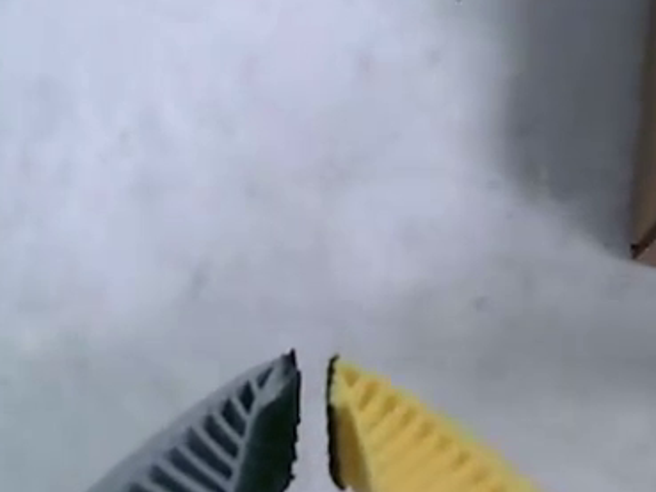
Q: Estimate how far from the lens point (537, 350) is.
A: 6.7 inches
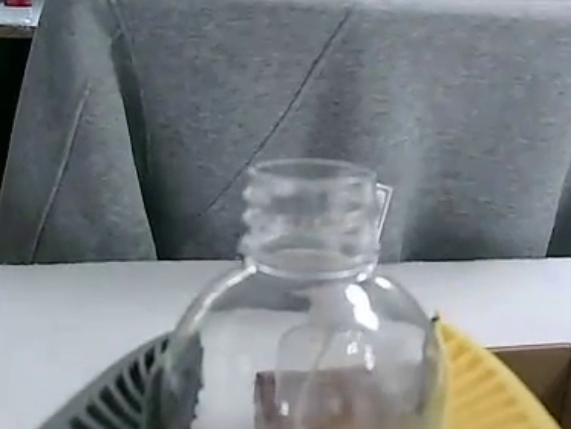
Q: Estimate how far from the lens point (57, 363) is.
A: 14.6 inches
